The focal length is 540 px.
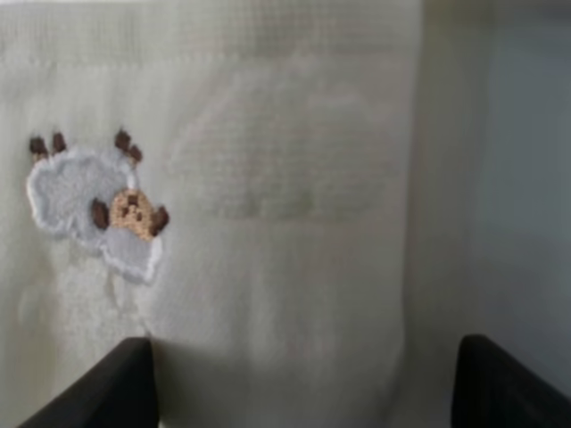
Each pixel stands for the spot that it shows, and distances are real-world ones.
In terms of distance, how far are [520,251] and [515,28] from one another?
45mm

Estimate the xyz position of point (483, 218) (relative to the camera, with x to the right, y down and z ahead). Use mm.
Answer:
(42, 1, 117)

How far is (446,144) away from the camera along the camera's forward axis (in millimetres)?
116

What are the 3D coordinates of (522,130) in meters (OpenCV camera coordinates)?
(0.047, -0.017, 0.110)

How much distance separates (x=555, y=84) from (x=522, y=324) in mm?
50

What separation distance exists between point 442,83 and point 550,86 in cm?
2.0

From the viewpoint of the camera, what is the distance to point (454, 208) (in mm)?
118

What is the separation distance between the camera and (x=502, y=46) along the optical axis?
0.109 metres

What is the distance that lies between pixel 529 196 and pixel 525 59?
1.07 inches

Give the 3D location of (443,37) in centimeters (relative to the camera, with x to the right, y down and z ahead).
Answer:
(3.2, -3.6, 11.2)

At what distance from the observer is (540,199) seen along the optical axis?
4.39 inches

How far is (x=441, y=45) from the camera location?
113 mm

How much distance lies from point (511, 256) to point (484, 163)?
2.0 cm

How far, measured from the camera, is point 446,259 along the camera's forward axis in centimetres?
12.0

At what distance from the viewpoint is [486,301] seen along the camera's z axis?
0.119m

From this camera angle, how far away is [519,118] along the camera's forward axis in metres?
0.110

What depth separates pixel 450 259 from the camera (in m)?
0.120

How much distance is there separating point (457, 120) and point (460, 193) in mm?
15
